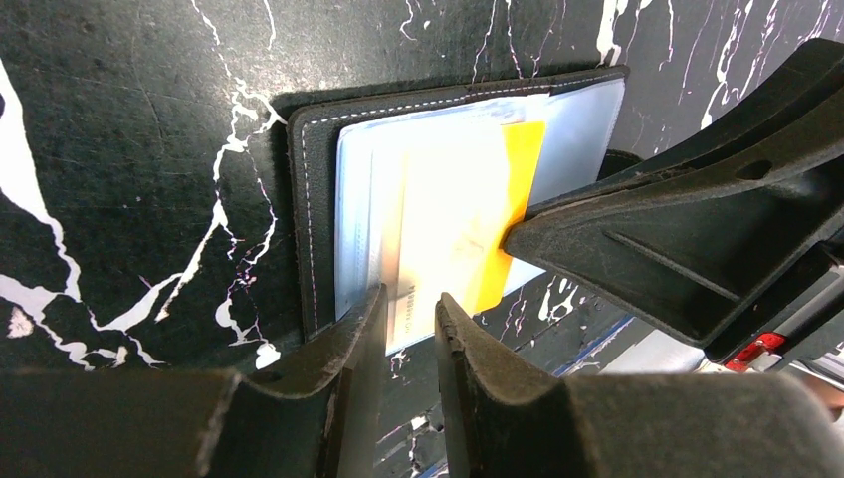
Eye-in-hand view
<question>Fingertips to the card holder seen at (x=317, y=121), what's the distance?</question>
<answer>66 millimetres</answer>
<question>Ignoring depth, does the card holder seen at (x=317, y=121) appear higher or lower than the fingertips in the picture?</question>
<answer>higher</answer>
